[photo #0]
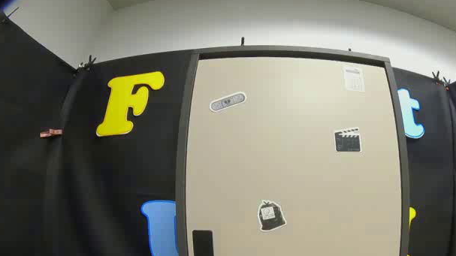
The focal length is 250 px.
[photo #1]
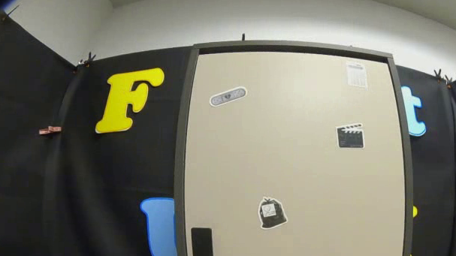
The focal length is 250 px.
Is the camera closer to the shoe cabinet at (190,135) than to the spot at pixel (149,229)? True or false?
True.

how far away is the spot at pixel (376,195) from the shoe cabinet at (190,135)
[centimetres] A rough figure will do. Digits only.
30

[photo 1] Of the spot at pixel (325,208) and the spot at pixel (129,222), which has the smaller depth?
spot at pixel (325,208)

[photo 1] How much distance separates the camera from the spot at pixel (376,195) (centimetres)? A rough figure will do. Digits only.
30

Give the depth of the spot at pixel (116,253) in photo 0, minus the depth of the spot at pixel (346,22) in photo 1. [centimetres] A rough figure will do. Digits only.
-28

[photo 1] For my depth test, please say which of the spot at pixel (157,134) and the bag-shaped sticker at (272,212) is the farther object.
spot at pixel (157,134)

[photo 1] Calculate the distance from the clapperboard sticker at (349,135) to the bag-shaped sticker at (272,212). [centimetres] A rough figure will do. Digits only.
18

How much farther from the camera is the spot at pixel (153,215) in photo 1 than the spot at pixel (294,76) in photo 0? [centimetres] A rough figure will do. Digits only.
35

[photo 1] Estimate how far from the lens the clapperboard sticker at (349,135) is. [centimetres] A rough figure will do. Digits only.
34

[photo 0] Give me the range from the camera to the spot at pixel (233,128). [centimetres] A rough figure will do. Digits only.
39

